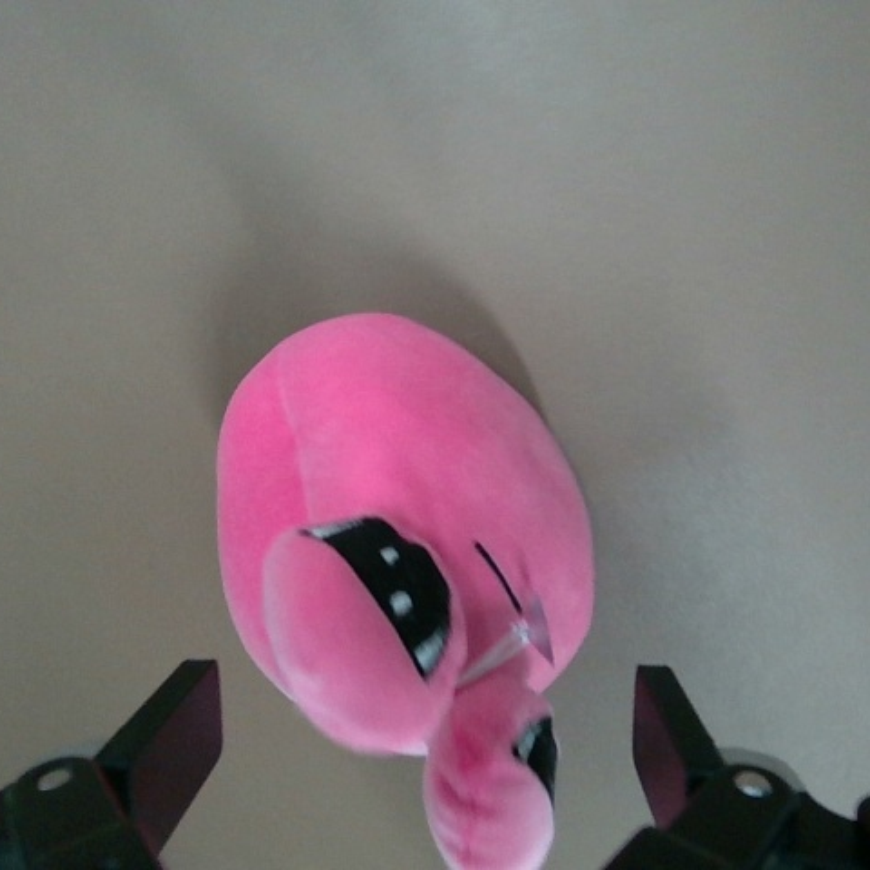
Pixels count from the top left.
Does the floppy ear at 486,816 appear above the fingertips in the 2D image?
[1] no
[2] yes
1
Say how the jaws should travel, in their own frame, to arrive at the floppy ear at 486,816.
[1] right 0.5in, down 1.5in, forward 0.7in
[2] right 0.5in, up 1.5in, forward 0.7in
1
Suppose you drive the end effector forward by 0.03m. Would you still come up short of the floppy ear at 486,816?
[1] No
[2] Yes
1
